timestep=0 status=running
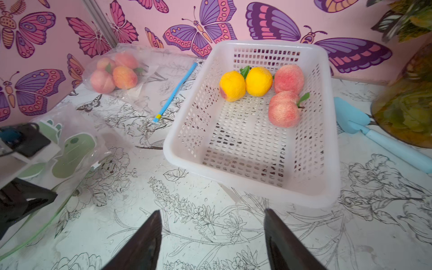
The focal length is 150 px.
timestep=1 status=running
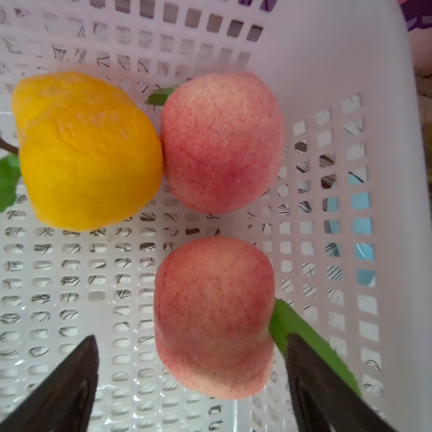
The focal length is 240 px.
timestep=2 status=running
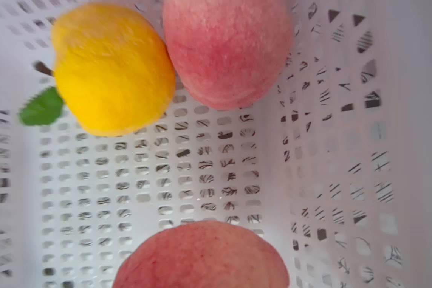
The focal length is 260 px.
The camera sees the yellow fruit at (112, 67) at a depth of 5 inches.
